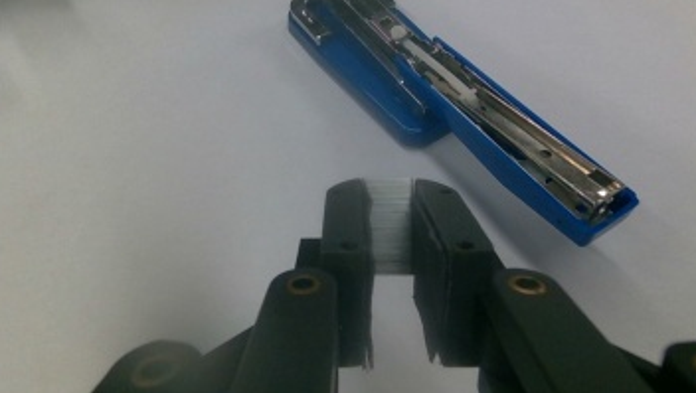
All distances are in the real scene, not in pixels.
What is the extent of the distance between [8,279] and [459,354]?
0.22m

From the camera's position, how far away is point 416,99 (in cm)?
20.0

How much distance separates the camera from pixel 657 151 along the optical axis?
190 millimetres

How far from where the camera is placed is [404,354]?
0.525ft

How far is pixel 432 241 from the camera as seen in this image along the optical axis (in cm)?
8.0

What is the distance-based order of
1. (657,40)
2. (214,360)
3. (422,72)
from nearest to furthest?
(214,360)
(422,72)
(657,40)

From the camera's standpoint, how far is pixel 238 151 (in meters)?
0.22

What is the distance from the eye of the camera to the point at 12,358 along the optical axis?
17.9 centimetres

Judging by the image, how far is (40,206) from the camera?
0.721 feet

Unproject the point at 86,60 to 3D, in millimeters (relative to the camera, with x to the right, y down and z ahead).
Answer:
(-172, -90, 280)

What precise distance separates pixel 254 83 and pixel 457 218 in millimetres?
191

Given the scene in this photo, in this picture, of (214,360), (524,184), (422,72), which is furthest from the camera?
(422,72)

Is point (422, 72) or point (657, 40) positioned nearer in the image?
point (422, 72)

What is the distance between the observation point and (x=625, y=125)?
0.20 meters

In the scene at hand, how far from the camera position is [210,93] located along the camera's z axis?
0.25 metres

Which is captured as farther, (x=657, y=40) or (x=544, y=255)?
(x=657, y=40)

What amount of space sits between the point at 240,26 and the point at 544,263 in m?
0.23

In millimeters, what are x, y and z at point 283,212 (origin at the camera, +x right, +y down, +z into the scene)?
(-30, 7, 199)

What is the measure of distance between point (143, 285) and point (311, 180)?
0.288ft

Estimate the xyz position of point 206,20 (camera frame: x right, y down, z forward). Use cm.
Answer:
(-9.4, -11.8, 28.4)

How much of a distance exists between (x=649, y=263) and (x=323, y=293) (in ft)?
0.51

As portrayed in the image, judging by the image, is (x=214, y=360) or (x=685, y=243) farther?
(x=685, y=243)

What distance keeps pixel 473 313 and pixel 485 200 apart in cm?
12.1
